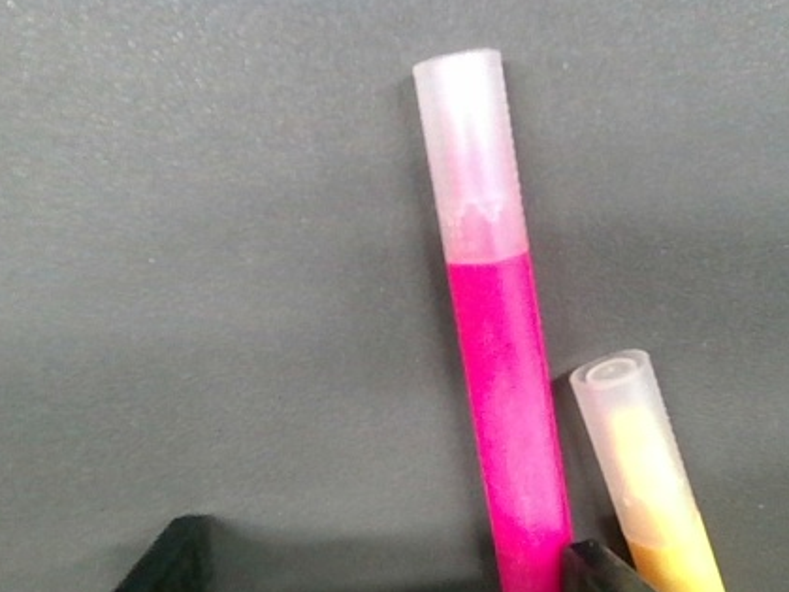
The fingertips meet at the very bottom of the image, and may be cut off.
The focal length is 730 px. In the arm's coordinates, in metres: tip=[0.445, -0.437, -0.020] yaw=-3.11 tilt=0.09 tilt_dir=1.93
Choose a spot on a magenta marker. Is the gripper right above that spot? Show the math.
Magenta marker: pixel (503, 400)
Going straight down, the gripper lands at: (395, 570)
Offset right in the picture ≈ 0.022 m
Offset up in the picture ≈ 0.048 m
Picture right, in the arm's axes = (cos(yaw), sin(yaw)) = (cos(-3.11), sin(-3.11)) = (-1.000, -0.032)
Picture up, in the arm's axes = (-sin(yaw), cos(yaw)) = (0.032, -1.000)
Move = offset right × picture right + offset up × picture up = 0.022 × (-1.000, -0.032) + 0.048 × (0.032, -1.000) = (-0.020, -0.049) m
Goal = tip + move = (0.445, -0.437) + (-0.020, -0.049) = (0.425, -0.486) m
Length of the move = √((-0.020)² + (-0.049)²) = 0.053 m
Lined up (within 0.02 m)? 0.053 ≥ 0.02, so no
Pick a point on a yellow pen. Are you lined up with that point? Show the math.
Yellow pen: pixel (654, 487)
Going straight down, the gripper lands at: (395, 570)
Offset right in the picture ≈ 0.050 m
Offset up in the picture ≈ 0.029 m
Picture right, in the arm's axes = (cos(yaw), sin(yaw)) = (cos(-3.11), sin(-3.11)) = (-1.000, -0.032)
Picture up, in the arm's axes = (-sin(yaw), cos(yaw)) = (0.032, -1.000)
Move = offset right × picture right + offset up × picture up = 0.050 × (-1.000, -0.032) + 0.029 × (0.032, -1.000) = (-0.049, -0.031) m
Goal = tip + move = (0.445, -0.437) + (-0.049, -0.031) = (0.396, -0.468) m
Length of the move = √((-0.049)² + (-0.031)²) = 0.058 m
Lined up (within 0.02 m)? 0.058 ≥ 0.02, so no
